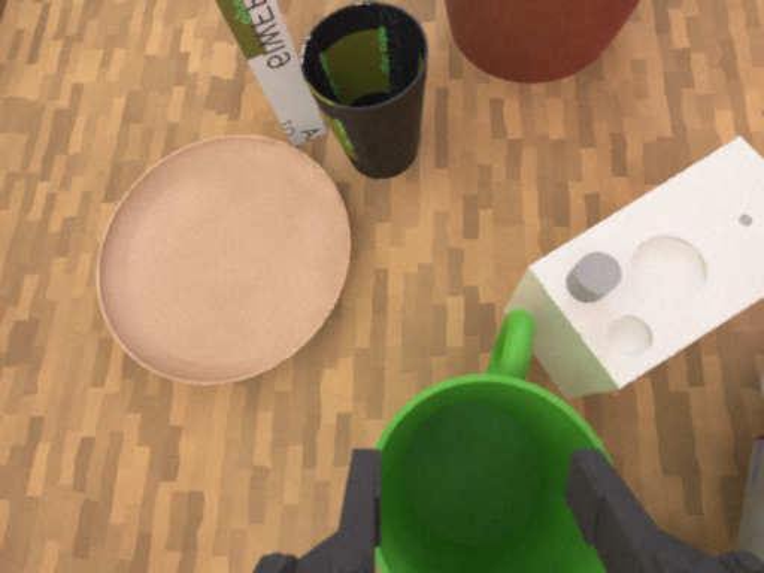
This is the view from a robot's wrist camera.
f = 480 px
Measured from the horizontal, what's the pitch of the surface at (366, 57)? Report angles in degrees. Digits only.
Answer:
84
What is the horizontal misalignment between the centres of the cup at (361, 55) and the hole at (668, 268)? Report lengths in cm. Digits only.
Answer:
16.2
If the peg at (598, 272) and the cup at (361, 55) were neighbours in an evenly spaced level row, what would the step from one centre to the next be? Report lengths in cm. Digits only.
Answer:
14.5
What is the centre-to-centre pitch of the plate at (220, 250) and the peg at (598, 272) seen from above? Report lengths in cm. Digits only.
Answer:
18.8
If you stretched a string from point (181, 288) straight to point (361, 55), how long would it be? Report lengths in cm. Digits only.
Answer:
17.0
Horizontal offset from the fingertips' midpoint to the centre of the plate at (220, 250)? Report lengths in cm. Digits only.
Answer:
17.3
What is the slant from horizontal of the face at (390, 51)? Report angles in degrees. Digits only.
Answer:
84
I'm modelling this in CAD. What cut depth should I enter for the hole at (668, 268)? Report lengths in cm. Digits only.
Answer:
0.3
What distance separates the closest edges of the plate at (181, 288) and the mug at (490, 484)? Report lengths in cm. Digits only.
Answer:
7.0
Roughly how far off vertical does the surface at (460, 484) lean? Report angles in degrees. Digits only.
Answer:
90
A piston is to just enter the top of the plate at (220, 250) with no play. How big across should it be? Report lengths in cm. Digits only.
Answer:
15.1
